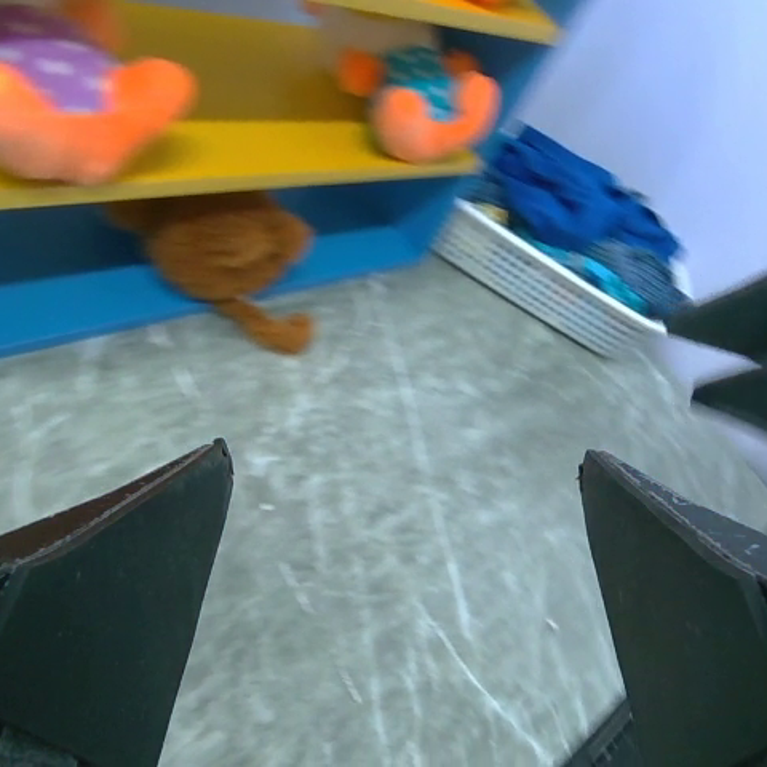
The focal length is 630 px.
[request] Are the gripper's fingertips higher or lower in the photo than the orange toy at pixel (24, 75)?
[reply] Lower
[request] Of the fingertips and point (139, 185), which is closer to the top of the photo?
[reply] Point (139, 185)
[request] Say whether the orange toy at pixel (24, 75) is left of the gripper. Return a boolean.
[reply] True
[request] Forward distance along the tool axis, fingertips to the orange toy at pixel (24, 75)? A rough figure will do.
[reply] ~8 in
